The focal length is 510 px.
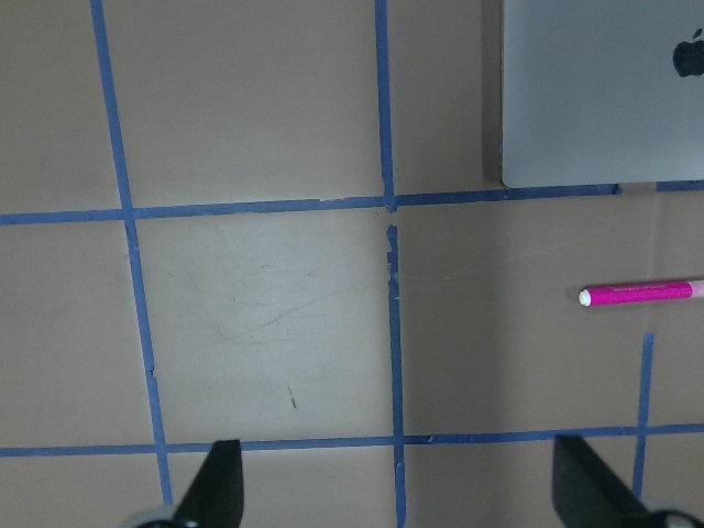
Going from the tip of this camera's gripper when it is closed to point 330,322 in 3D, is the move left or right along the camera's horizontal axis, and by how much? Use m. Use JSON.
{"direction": "left", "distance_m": 0.036}

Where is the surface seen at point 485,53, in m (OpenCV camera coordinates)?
(0.110, -0.180, 0.430)

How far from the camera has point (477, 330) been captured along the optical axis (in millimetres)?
483

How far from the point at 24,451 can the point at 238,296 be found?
28.1 centimetres

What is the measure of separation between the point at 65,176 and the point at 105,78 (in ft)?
0.311

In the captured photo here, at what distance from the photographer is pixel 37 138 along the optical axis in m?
0.451

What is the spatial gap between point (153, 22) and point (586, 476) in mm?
459

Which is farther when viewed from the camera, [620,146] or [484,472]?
[484,472]

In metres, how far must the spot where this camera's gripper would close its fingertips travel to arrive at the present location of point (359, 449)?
0.374

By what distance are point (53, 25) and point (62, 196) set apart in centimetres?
14.5

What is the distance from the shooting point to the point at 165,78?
43.9 cm

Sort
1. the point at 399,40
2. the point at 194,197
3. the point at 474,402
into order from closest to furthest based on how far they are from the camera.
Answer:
1. the point at 399,40
2. the point at 194,197
3. the point at 474,402

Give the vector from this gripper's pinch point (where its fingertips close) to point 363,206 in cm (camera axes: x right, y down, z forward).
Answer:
(-0.5, -11.1, 30.0)

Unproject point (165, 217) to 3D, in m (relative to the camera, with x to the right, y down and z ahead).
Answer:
(-0.172, -0.045, 0.465)

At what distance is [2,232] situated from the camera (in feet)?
1.542

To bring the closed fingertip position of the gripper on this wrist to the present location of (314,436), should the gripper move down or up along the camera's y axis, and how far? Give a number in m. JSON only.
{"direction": "down", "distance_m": 0.112}

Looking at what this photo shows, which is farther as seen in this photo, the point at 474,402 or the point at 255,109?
the point at 474,402

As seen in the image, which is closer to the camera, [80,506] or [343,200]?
[343,200]

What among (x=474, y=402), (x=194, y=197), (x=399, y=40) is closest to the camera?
(x=399, y=40)

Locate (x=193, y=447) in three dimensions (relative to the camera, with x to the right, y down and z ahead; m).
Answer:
(-0.163, 0.183, 0.514)

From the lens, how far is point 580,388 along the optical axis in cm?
49.4

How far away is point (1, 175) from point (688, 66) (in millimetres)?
602

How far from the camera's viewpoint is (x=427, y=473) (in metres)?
0.516

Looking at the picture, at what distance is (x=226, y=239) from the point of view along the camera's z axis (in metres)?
0.468

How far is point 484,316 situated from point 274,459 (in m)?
0.254

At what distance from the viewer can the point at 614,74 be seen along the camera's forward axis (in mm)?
424

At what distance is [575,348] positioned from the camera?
485 millimetres
